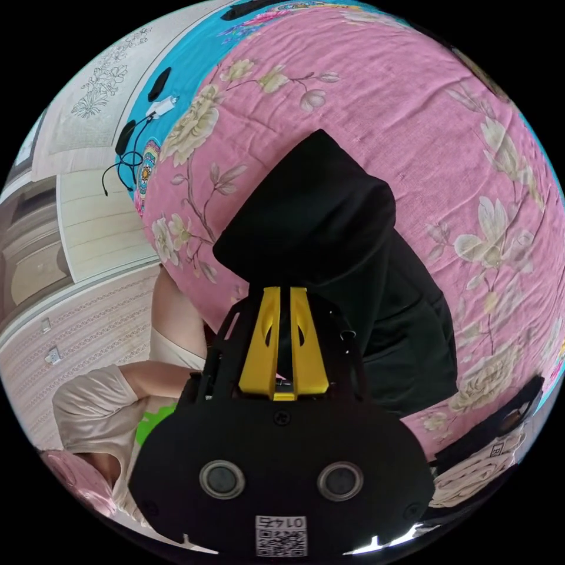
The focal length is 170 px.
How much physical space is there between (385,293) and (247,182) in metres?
0.213

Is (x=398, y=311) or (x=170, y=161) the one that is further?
(x=170, y=161)

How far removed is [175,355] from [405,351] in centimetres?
59.7

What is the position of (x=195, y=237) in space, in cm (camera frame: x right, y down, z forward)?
(-15.4, -9.0, 25.7)

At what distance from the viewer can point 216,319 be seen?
1.103 feet

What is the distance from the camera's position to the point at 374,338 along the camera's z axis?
0.179 meters

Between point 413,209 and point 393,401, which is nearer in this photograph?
point 413,209

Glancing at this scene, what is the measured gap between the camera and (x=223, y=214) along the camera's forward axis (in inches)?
8.50

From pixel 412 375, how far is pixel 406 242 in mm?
187

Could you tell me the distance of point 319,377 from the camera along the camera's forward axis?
0.062 metres

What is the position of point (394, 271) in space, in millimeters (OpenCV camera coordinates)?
(112, -18, 144)

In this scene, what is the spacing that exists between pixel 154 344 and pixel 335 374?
606mm

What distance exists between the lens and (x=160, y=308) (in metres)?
0.427

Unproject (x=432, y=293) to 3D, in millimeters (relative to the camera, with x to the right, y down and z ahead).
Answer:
(162, 5, 137)

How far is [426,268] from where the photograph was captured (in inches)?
5.64

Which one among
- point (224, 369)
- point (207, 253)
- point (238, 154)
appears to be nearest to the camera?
point (224, 369)

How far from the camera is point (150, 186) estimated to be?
0.268m

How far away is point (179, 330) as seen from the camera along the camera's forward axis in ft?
1.482

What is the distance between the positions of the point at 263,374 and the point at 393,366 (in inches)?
8.26

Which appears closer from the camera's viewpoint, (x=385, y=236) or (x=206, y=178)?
(x=385, y=236)

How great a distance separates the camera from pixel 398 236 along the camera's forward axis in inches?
5.20

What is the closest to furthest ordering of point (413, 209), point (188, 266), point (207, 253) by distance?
1. point (413, 209)
2. point (207, 253)
3. point (188, 266)

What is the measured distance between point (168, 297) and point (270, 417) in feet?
1.710
